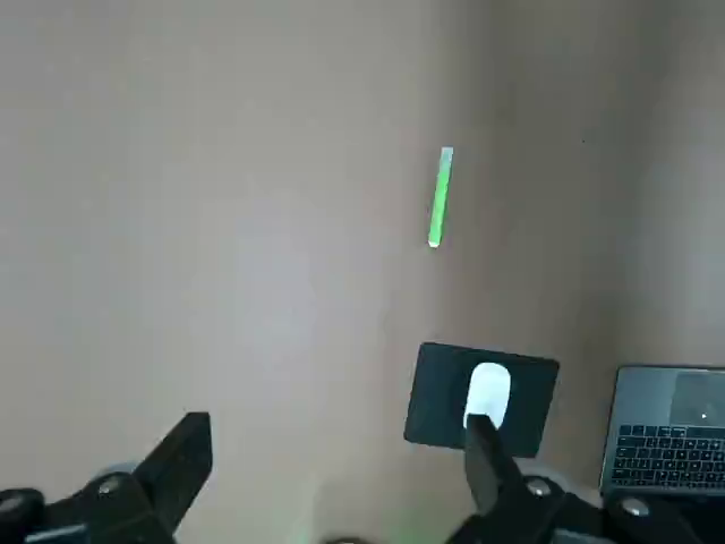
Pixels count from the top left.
Find the distance between the pen at (438,197) and the camera.
A. 67.3 inches
B. 39.5 inches
C. 13.6 inches
D. 23.2 inches

D. 23.2 inches

I'd like to know the distance between the pen at (438,197) and the spot at (406,127).
A. 9.7 inches
B. 6.2 inches
C. 4.0 inches
D. 15.0 inches

C. 4.0 inches

How far into the scene is the spot at (406,127), counting from the camera?
A. 22.9 inches
B. 39.9 inches
C. 69.6 inches
D. 13.1 inches

A. 22.9 inches

